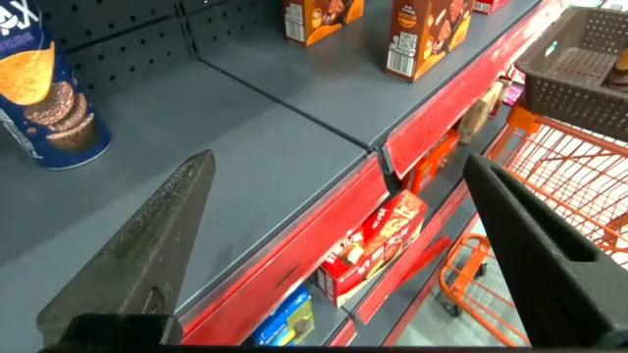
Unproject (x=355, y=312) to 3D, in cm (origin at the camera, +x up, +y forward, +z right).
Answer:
(-22.8, 56.3, 7.7)

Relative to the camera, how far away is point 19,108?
24.6 centimetres

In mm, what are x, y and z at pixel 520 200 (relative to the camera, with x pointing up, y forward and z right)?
(-6, 99, 65)

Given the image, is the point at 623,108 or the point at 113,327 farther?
the point at 623,108

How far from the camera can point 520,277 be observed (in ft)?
0.296

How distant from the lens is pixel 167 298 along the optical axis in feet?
0.282

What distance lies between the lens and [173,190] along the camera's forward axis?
3.93 inches

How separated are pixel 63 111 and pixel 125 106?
78 millimetres

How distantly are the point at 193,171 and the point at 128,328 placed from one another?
2.25 inches

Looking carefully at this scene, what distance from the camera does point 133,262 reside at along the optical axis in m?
0.076

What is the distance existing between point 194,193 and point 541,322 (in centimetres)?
10.5

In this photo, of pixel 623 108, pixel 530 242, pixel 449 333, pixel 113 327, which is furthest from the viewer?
pixel 449 333

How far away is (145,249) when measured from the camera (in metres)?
0.079

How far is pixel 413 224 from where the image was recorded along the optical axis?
575 millimetres

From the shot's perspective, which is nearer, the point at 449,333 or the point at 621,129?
the point at 621,129

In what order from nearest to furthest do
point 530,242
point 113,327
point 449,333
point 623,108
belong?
1. point 113,327
2. point 530,242
3. point 623,108
4. point 449,333

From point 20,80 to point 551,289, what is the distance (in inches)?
13.28

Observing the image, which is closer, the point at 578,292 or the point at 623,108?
the point at 578,292

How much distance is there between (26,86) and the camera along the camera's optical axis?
9.54 inches

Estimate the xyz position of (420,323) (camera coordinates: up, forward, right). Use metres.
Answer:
(-0.445, 1.011, 0.343)

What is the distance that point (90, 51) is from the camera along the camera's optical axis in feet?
1.044

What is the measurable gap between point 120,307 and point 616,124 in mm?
635

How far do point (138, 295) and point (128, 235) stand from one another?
19 millimetres
